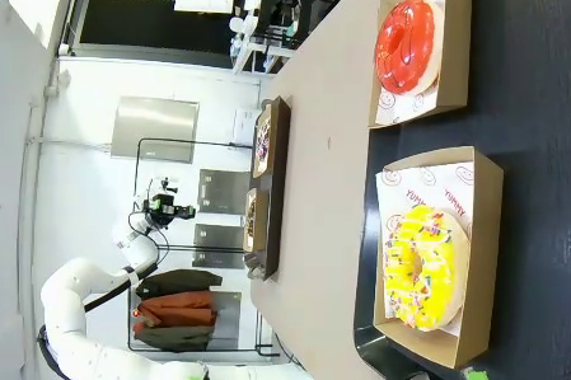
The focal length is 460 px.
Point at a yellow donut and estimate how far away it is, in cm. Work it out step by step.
Location: (427, 252)
Edge pixels: (416, 328), (432, 208)
Apparent span = √((432 - 416)² + (328 - 208)²) = 121 px
True span ≈ 8.9 cm
Depth = focal length · true span / apparent span = 460 · 8.9 / 121 = 33.8 cm
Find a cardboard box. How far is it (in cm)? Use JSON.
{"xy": [472, 345], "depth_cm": 29.7}
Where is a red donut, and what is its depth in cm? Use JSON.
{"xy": [410, 37], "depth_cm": 35.8}
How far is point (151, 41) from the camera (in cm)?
399.1
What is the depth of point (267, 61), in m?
3.431
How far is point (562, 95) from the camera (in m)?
0.244
